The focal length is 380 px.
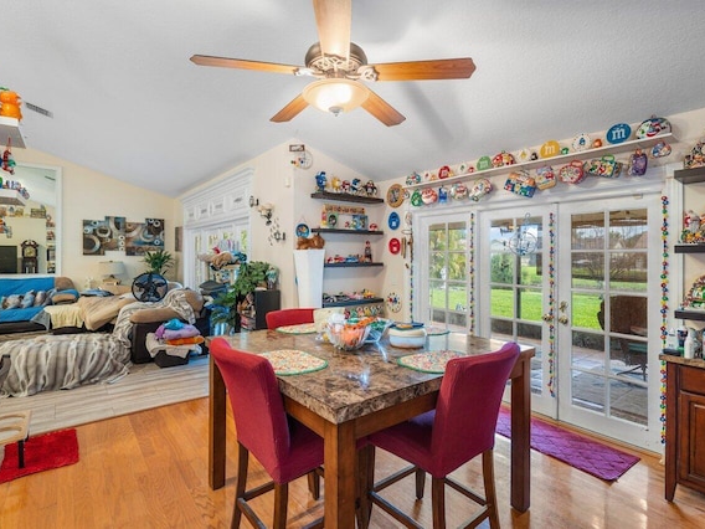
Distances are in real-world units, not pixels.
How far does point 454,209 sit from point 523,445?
7.58 feet

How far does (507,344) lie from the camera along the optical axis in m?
1.66

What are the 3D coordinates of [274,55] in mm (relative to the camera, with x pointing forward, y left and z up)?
(2644, 529, 1436)

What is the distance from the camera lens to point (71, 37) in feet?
9.82

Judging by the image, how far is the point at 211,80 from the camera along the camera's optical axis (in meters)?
3.17

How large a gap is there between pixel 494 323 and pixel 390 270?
1.38 m

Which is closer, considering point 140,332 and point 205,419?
point 205,419

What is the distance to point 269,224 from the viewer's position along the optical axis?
4445mm

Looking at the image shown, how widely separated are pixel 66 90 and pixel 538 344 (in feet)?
16.8

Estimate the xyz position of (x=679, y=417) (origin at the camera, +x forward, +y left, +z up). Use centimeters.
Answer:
(207, -181, -85)

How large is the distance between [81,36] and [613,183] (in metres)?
4.08

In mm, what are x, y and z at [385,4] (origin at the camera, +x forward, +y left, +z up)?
(2033, -177, 1383)

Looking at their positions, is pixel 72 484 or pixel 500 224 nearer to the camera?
pixel 72 484

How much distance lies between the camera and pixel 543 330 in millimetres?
3151

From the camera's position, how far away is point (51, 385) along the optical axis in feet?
12.4

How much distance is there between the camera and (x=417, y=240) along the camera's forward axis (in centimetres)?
413

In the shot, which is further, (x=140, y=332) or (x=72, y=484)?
(x=140, y=332)

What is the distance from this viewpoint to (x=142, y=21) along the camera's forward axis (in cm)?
261

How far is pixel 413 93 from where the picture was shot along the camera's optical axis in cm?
277

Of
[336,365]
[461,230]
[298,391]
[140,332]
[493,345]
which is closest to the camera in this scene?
[298,391]

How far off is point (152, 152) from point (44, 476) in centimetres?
416

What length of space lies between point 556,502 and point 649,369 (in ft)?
4.02

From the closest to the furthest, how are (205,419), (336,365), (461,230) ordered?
(336,365)
(205,419)
(461,230)
